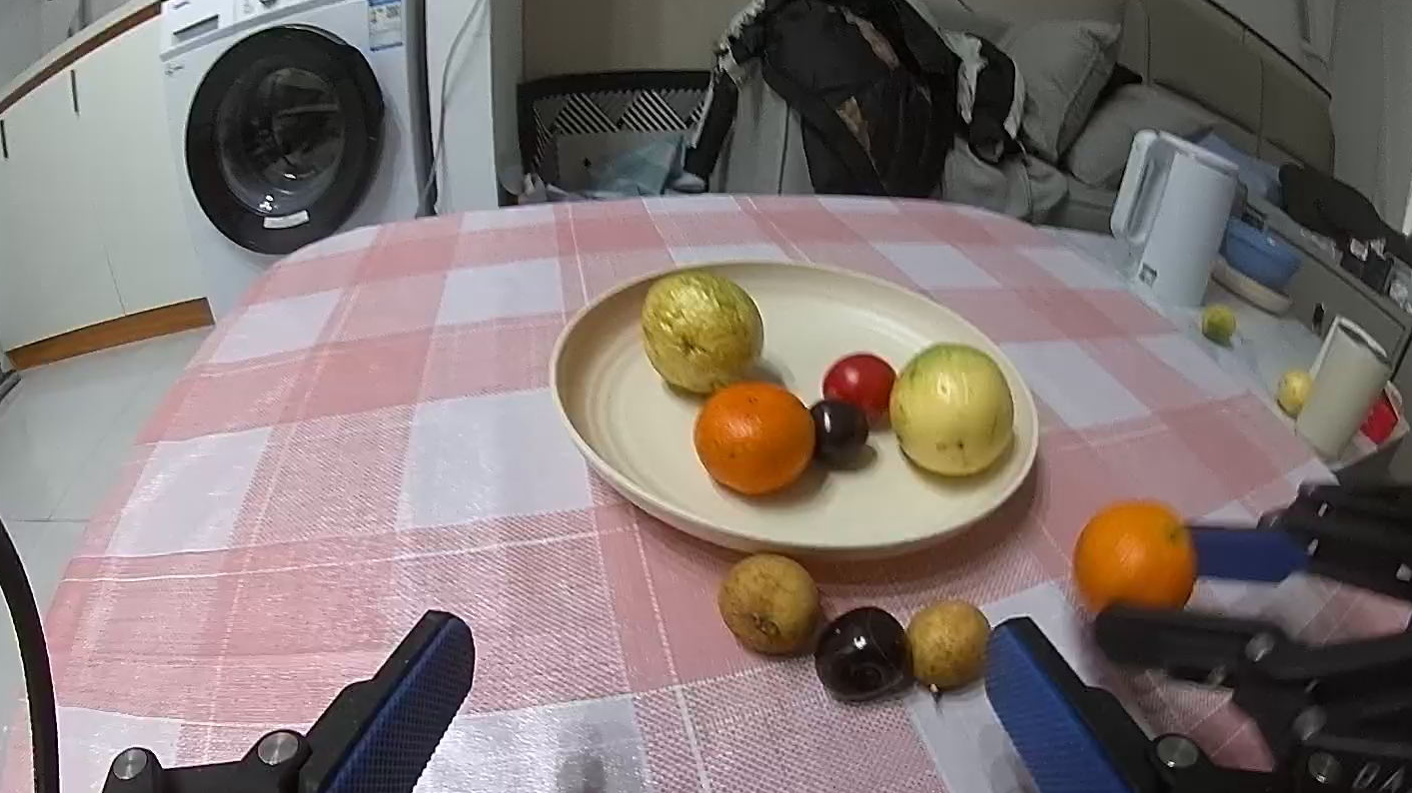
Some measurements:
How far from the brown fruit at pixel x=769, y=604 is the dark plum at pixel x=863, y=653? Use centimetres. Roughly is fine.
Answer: 3
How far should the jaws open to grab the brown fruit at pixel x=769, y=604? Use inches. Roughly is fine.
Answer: 1
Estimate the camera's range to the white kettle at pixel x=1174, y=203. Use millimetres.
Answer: 604
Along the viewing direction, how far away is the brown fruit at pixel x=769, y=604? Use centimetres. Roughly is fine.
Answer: 16
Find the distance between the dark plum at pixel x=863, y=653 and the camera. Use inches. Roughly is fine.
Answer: 6
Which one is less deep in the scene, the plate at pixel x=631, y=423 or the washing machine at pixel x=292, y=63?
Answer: plate
